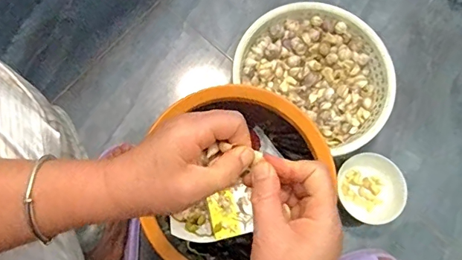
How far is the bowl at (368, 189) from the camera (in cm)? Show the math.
Endpoints: (373, 152), (373, 225)
Real size ≈ 13.5 cm
Size in pixels = 225 - 152 = 73 px
Focal length ≈ 430 px
Depth = focal length × real size / size in pixels = 430 × 13.5 / 73 = 79.5 cm
